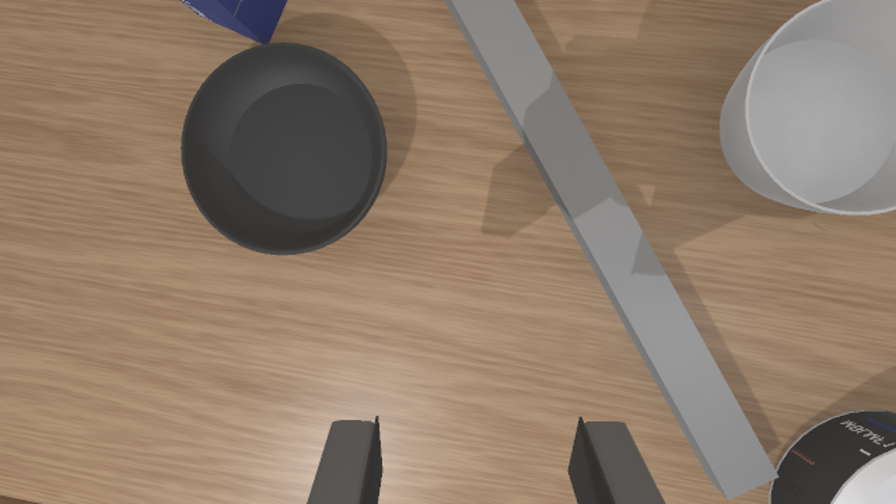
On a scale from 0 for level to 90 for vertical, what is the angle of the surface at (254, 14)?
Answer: 90°
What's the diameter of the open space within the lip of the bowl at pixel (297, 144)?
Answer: 3.4 inches
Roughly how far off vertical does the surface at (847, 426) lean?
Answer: 0°
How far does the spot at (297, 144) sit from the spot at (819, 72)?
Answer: 9.0 inches
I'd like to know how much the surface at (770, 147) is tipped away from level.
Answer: 0°
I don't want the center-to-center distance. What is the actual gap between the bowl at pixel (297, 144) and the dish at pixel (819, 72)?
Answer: 5.4 inches
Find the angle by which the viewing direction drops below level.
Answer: 85°
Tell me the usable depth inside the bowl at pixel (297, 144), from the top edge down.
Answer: 0.7 inches
